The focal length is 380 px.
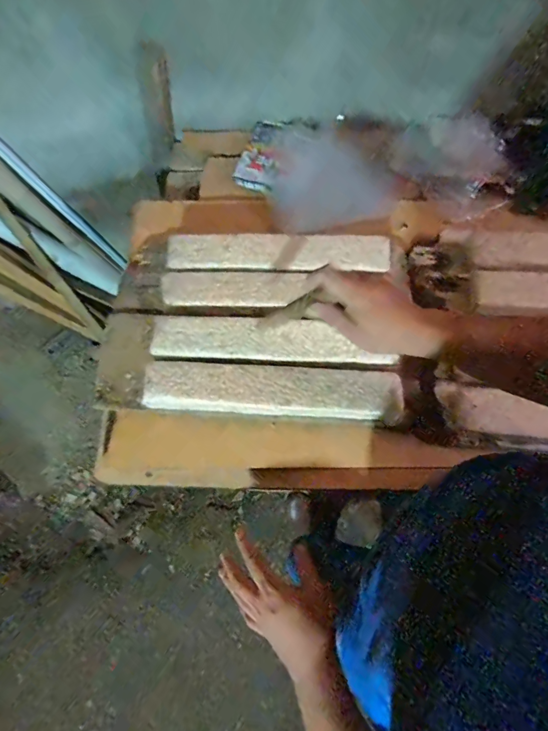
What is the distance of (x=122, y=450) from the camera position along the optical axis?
58.6 cm

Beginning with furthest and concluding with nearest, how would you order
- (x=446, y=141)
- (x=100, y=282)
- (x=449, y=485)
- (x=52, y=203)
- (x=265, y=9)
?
(x=100, y=282) → (x=52, y=203) → (x=446, y=141) → (x=265, y=9) → (x=449, y=485)

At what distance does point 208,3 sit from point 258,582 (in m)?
0.897

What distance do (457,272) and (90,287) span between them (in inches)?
45.29

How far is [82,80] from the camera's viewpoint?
0.739 m

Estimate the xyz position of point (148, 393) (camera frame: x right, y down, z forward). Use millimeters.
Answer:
(-182, 40, 547)

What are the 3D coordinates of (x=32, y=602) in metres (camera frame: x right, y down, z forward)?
(-0.874, 0.858, 1.363)

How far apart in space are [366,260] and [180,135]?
0.521m

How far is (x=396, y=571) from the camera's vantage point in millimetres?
406

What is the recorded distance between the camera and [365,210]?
0.753m

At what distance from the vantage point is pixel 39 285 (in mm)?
1167

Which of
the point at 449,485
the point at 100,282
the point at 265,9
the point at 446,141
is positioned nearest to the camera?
the point at 449,485

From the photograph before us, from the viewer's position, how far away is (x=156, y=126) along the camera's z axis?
803mm

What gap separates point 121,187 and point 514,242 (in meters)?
0.946

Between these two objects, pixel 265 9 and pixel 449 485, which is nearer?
pixel 449 485

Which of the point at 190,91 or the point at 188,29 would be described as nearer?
the point at 188,29

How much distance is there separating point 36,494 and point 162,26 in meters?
1.585

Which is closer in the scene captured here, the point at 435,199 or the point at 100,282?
the point at 435,199

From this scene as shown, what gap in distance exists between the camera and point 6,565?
1.375 m

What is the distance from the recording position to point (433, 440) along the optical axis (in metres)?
0.565

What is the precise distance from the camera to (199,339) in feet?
1.869

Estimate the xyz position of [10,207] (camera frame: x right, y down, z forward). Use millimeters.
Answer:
(-726, -433, 1036)

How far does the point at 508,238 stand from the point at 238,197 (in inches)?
19.82
